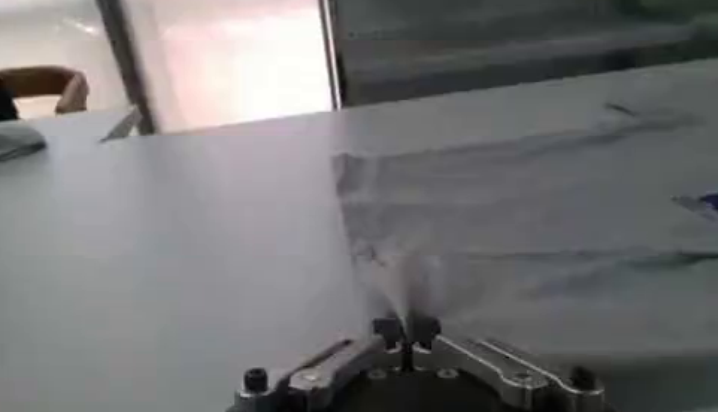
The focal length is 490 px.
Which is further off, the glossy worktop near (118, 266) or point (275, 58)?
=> point (275, 58)
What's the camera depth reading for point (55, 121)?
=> 79.8 cm
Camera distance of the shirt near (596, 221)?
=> 36.5 cm
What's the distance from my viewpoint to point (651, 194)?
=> 38.8 cm
